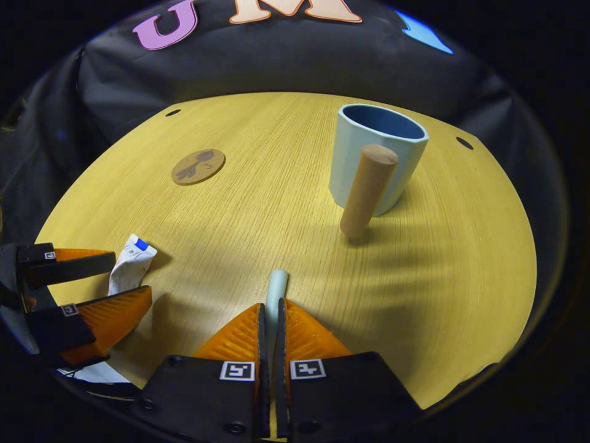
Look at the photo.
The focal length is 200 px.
### Measure the point at (x=216, y=181) to the cup at (x=351, y=156), straight line. Give it in millimetres. Answer in a sentence.
I'd say 170 mm.

### Measure the toothbrush at (x=275, y=290) to the point at (x=370, y=105), straight line. Give it in millimetres. Answer in a sentence.
I'd say 213 mm.

### Measure the point at (x=375, y=139) to the point at (x=283, y=172), straight line. Give it in millimetres. Answer in a sentence.
I'd say 139 mm.

### Measure the point at (x=235, y=238) to the point at (x=378, y=136), straight line. Give it in millimetres. Answer in a sentence.
I'd say 160 mm.

### How far into the scene is the cup at (x=351, y=156), counting from the camera in millimetres? Tell me briefly.
147 mm or so.

### Depth of the toothbrush at (x=275, y=290) from the viewer in millimetres? Tell me briefly.
Close to 147 mm.

### If I'm looking through this camera, how far away is the point at (x=265, y=163) in millimetres? Tell me briefly.
Close to 250 mm.

### Would you say the point at (x=370, y=105) or the point at (x=216, y=181) is farther from the camera? Answer in a sentence.
The more distant is the point at (x=216, y=181).

